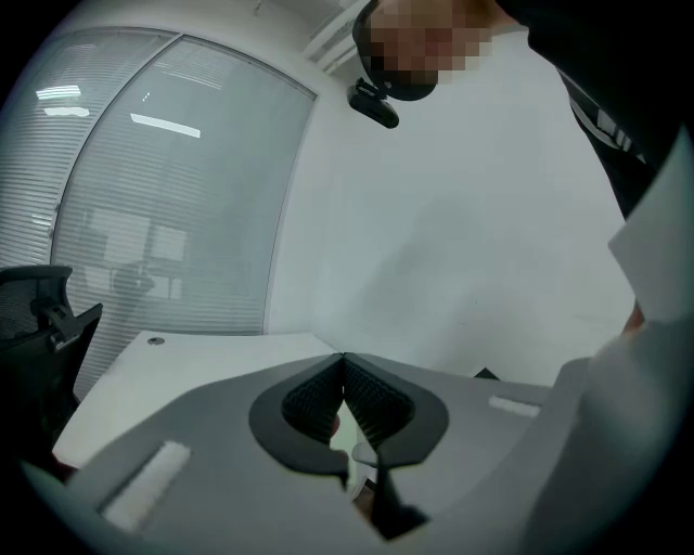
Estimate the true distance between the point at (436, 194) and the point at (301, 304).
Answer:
33.1 inches
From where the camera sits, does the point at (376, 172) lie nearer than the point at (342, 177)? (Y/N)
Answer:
Y
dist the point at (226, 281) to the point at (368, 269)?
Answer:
25.4 inches
